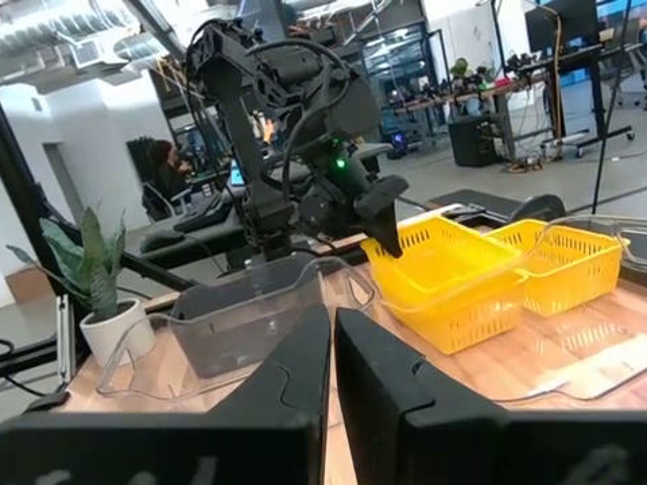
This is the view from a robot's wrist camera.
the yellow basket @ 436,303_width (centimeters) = 15.1
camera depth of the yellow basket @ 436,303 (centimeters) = 43.0
